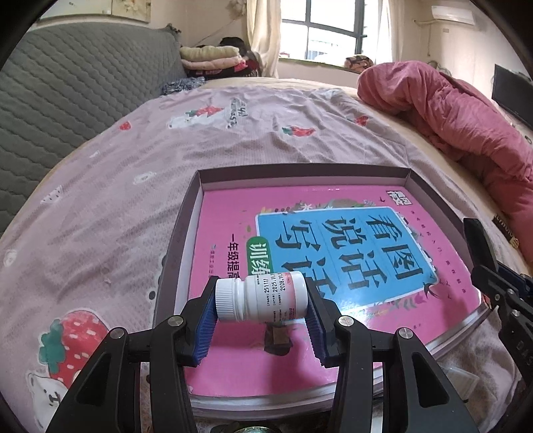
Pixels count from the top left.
The true width of the white pill bottle is 1.0 inches.
Based on the photo, the length of the white pill bottle is estimated at 1.8 inches.
The image puts the white pill bottle at a depth of 3.8 inches.
